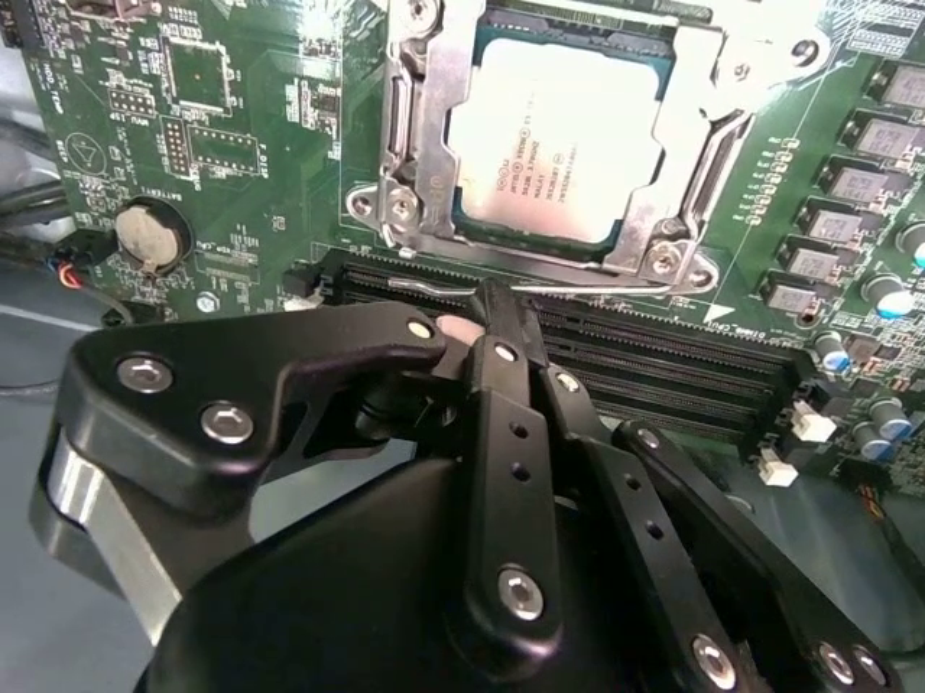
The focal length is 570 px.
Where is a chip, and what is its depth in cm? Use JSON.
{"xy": [554, 152], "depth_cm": 13.5}
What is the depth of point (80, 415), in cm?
6.6
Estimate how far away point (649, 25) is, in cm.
11.8
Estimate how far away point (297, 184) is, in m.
0.161
